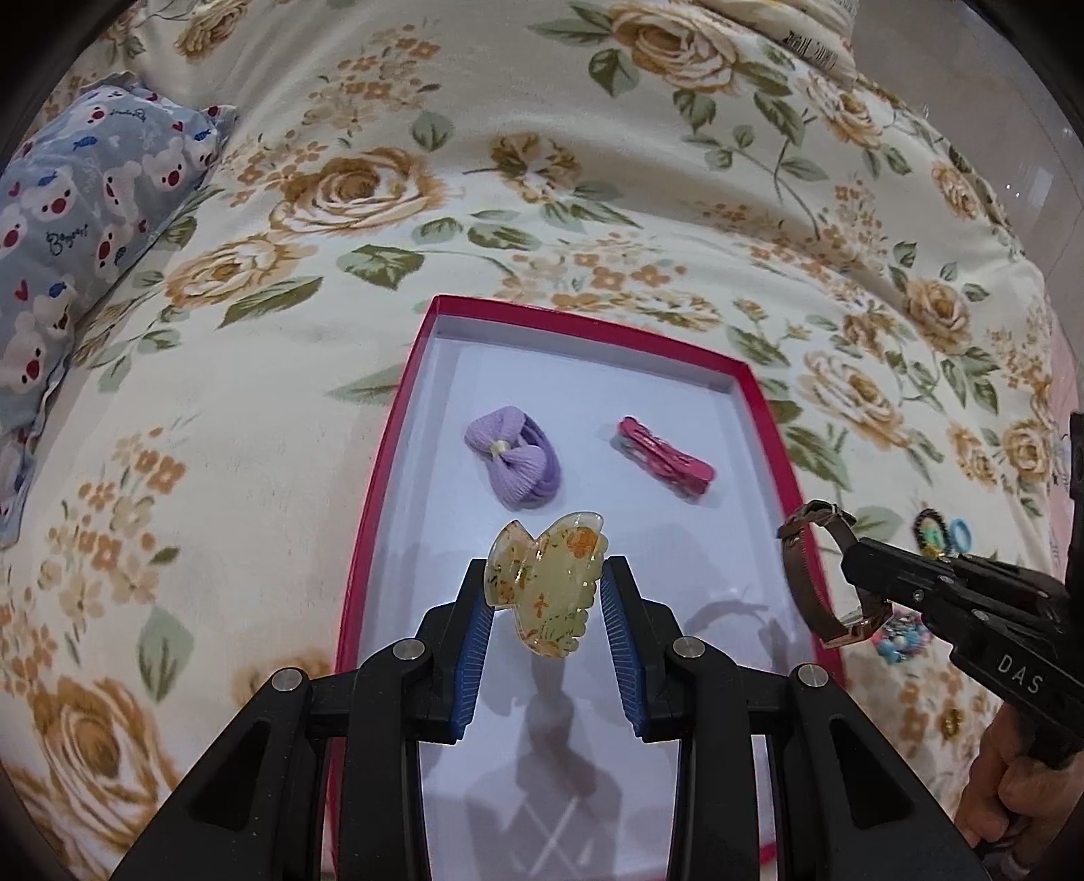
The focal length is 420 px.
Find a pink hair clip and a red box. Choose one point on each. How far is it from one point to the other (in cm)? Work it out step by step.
Pink hair clip: pixel (664, 457), depth ≈ 21.6 cm
Red box: pixel (380, 474), depth ≈ 15.8 cm
Difference across the image ≈ 12.9 cm
Depth difference = 21.6 − 15.8 = 5.8 cm
Straight-line distance = √(difference across the image² + depth difference²) = √(12.9² + 5.8²) = 14.1 cm
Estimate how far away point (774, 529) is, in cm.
21.6
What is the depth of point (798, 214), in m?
0.40
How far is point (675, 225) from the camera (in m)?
0.41
